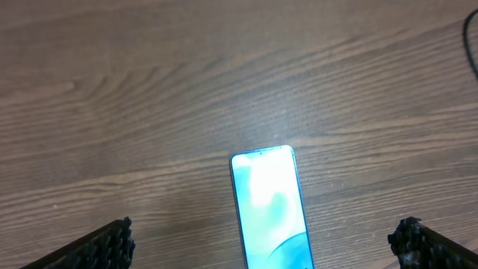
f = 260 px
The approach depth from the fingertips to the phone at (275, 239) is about 14.4 centimeters.
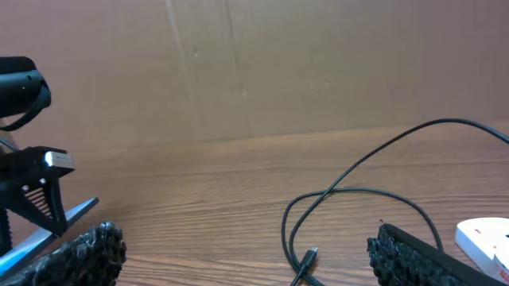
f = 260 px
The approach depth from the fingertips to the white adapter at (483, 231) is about 13.4 centimeters.
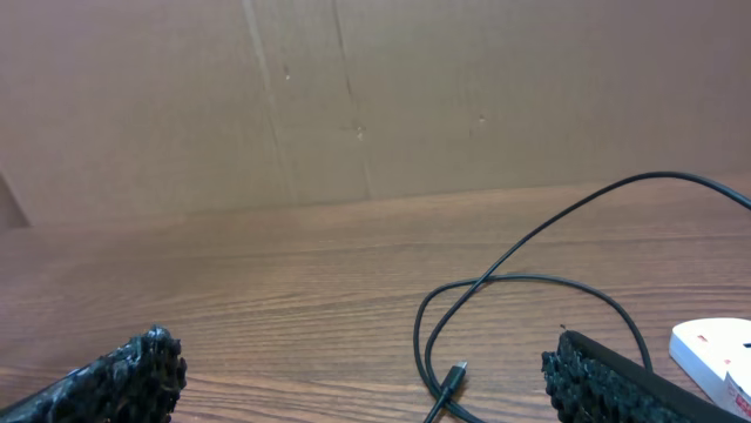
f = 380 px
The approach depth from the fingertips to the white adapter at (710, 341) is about 13.3 centimeters.
